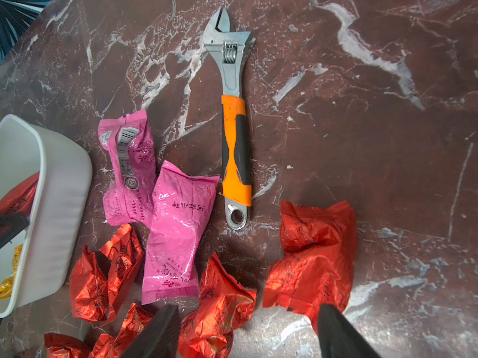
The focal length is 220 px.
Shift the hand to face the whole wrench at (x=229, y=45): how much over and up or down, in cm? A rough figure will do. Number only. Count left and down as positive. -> +2, -11
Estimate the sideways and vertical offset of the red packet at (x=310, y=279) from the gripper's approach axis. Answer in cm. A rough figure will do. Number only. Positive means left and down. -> -4, +3
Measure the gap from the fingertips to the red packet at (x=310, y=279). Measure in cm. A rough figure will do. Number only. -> 7
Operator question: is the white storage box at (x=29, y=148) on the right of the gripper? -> No.
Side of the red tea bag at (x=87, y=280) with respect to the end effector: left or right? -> left
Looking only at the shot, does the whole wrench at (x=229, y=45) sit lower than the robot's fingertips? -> No.
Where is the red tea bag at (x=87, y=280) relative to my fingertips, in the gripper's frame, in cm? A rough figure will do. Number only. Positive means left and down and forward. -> +20, +13, +13
